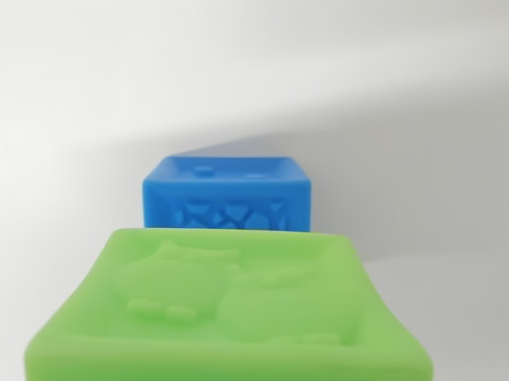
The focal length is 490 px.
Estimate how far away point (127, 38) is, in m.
0.186
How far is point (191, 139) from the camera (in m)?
0.196
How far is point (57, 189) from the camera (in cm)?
20.2
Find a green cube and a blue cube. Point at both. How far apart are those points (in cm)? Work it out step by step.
Green cube: at (151, 373), depth ≈ 7.1 cm
Blue cube: at (238, 193), depth ≈ 15.3 cm
Difference in the image plane ≈ 3.5 cm
Depth difference = 15.3 - 7.1 = 8.2 cm
Distance = sqrt(difference in the image plane^2 + depth difference^2) = sqrt(3.5^2 + 8.2^2) = 8.9 cm
